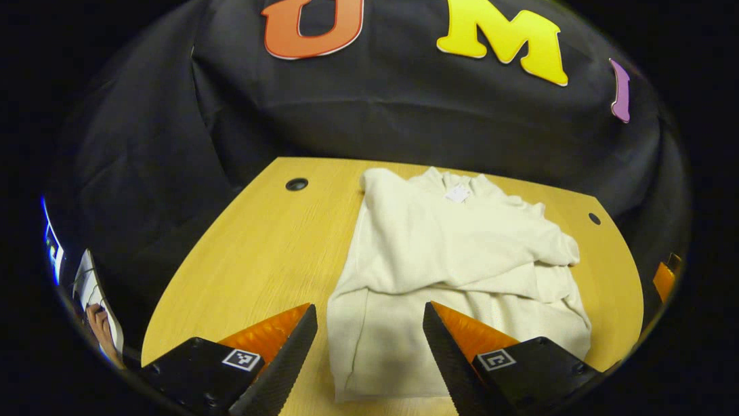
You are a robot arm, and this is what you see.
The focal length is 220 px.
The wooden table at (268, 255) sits 0.35 m from the camera.
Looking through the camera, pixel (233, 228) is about 0.40 m away.
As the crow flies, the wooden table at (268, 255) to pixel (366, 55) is 0.50 m.
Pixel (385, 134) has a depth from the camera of 0.48 m.
